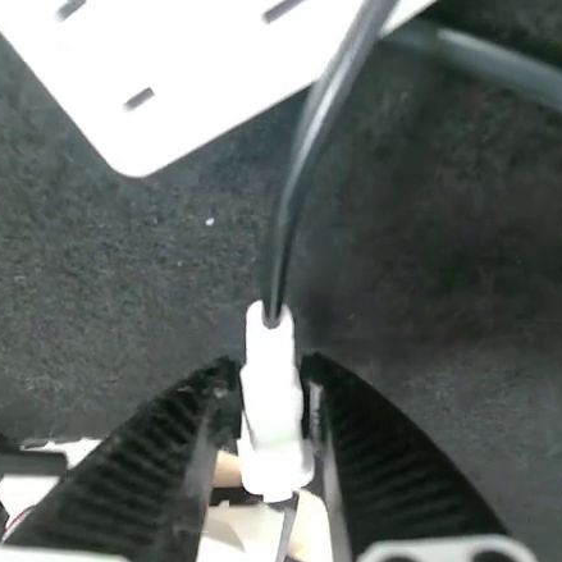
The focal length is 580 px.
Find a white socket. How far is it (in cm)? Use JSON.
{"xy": [202, 63], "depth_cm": 7.0}
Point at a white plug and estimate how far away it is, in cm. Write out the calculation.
Position in the image: (270, 442)
Edge pixels: (242, 401), (304, 401)
Span in pixels = 304 - 242 = 62 px
Real span ≈ 1.3 cm
Distance from the camera = focal length × real span / span in pixels = 580 × 1.3 / 62 = 12.2 cm
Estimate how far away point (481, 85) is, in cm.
8.7
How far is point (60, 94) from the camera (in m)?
0.074
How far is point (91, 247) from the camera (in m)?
0.127
